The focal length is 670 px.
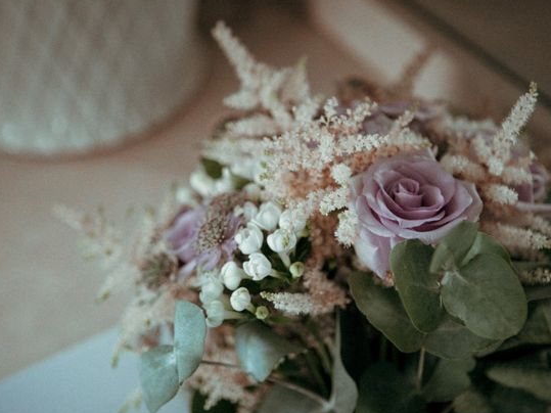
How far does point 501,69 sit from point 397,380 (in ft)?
1.79

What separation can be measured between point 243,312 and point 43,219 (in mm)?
530

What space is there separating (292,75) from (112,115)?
0.45 m

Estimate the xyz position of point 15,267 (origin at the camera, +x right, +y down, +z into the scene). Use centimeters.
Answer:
(-32, 7, 83)

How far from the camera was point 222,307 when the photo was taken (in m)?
0.42

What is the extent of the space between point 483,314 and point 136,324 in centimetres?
24

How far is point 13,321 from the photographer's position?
30.3 inches

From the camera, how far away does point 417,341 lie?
1.39 feet

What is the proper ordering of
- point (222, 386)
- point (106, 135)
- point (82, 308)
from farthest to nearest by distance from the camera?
point (106, 135) → point (82, 308) → point (222, 386)

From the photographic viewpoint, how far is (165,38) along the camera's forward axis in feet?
2.98

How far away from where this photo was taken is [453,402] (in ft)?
1.65

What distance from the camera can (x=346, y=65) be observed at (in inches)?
43.3

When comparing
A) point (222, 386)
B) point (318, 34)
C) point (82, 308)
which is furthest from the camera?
point (318, 34)

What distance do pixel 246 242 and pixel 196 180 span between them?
152mm

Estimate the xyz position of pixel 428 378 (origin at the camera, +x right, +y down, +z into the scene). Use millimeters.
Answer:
(113, 127, 496)

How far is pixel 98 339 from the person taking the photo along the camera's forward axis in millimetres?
685

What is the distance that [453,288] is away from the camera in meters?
0.39

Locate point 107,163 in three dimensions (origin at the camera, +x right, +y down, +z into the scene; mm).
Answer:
(-238, -62, 959)

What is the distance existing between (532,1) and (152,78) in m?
0.52

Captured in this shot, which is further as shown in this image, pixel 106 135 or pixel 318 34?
pixel 318 34

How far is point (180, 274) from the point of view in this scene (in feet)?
1.57

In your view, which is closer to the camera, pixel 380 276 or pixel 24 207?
pixel 380 276

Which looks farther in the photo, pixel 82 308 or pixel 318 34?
pixel 318 34
